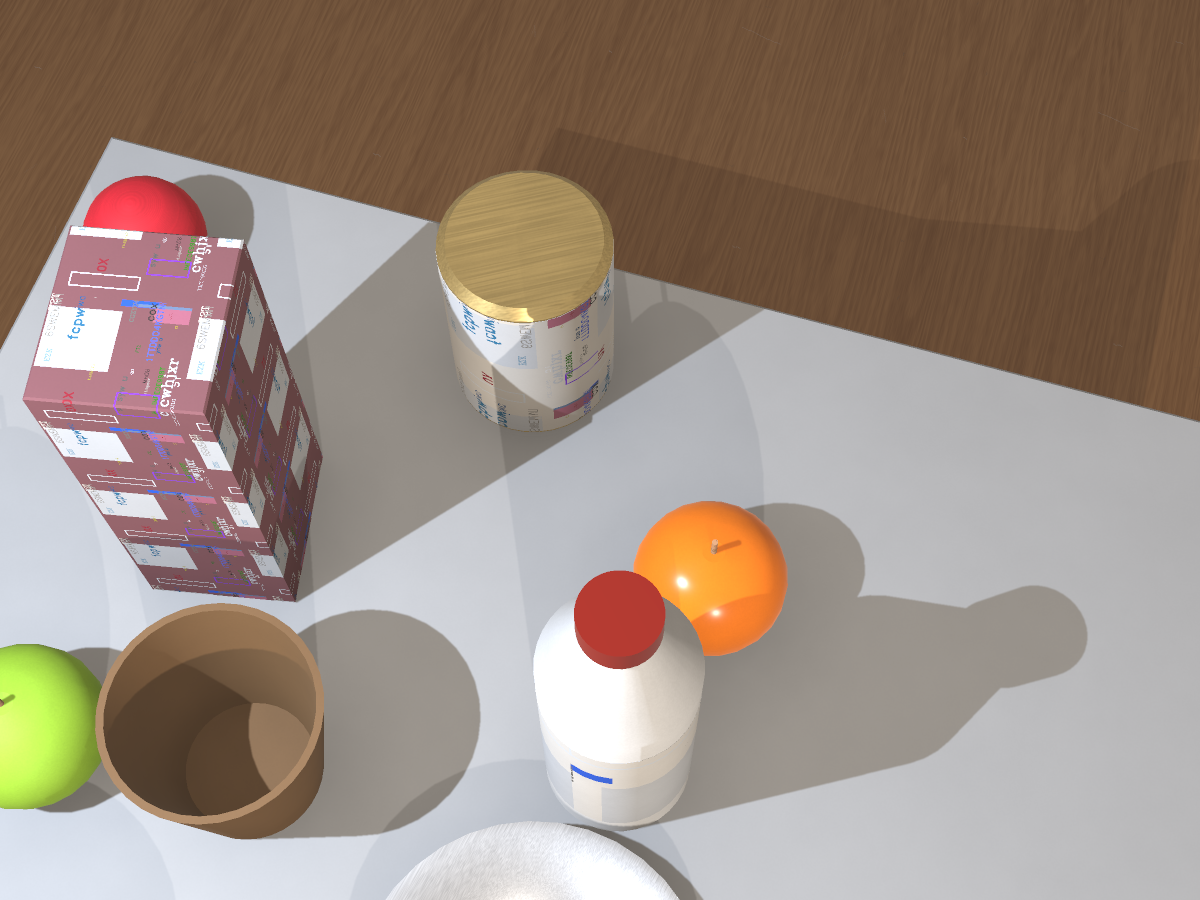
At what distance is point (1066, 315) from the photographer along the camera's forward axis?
155.2 cm

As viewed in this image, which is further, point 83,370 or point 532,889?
point 532,889

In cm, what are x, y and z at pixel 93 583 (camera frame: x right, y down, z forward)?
(-22.5, 5.9, 75.4)

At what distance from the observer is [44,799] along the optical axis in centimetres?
67.9

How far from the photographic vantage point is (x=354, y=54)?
168.6 centimetres

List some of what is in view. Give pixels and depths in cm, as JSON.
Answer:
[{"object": "can", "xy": [529, 298], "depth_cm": 68.8}, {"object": "cup", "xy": [215, 721], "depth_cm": 72.2}]

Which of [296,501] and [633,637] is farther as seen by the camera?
[296,501]

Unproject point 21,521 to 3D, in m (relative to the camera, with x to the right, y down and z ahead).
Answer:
(-0.262, 0.032, 0.767)

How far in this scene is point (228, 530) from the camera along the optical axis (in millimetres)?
678

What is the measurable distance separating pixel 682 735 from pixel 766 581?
0.345 ft

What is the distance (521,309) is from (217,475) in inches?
5.54

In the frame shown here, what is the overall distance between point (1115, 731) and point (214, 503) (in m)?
0.387

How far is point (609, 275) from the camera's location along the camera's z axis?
0.704 meters

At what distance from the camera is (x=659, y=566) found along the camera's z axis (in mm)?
698

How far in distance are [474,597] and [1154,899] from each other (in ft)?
1.020

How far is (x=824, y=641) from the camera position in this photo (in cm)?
74.0

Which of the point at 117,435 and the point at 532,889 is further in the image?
the point at 532,889

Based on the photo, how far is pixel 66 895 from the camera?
695 millimetres
